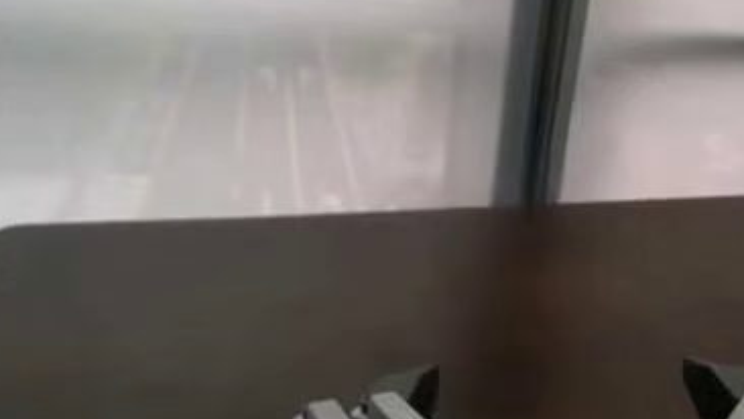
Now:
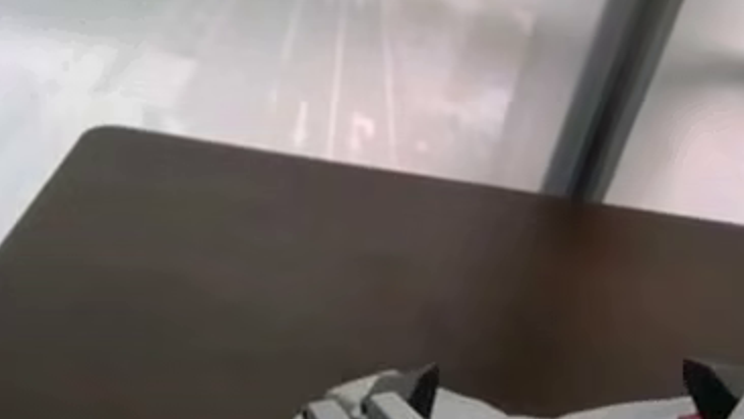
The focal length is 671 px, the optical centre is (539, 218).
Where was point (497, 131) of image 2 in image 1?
[441, 156]
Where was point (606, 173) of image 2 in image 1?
[554, 174]
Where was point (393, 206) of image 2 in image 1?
[339, 250]
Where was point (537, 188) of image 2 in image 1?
[488, 201]
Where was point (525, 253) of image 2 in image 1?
[484, 268]
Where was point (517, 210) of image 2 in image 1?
[469, 228]
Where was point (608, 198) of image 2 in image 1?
[562, 197]
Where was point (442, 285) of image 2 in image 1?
[401, 317]
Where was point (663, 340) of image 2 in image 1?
[642, 324]
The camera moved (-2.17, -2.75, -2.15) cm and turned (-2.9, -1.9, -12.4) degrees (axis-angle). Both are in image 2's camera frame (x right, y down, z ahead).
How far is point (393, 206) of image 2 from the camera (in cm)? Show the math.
Same point in image 1: (339, 250)
Lens distortion: small
Corrected for the turn = (339, 250) rotated by (2.9, 1.9, 12.4) degrees = (364, 175)
Disparity in y = 175 - 206 = -31 px
Pixels from centre = 175 - 218 = -43 px
Depth = (focal length * move down - pixels from centre * move ahead) / disparity = (671 * (-2.75) - (-43) * (-2.15)) / (-31) = (-1845.25 - 92.45) / (-31) = -1937.7 / (-31) = 62.5 cm
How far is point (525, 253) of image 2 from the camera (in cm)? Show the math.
Same point in image 1: (484, 268)
Lens distortion: small
Corrected for the turn = (484, 268) rotated by (2.9, 1.9, 12.4) degrees = (501, 224)
Disparity in y = 224 - 253 = -29 px
Pixels from centre = 224 - 218 = 6 px
Depth = (focal length * move down - pixels from centre * move ahead) / disparity = (671 * (-2.75) - 6 * (-2.15)) / (-29) = (-1845.25 - (-12.9)) / (-29) = -1832.35 / (-29) = 63.2 cm
